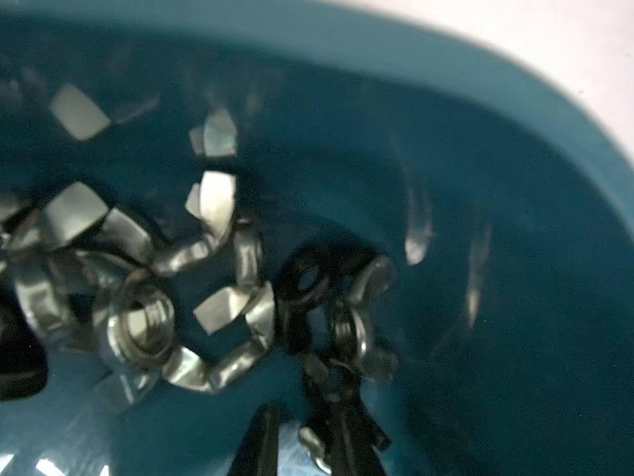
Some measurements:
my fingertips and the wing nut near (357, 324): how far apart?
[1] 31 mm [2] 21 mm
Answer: [1]
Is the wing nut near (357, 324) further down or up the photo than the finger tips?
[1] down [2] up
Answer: [2]
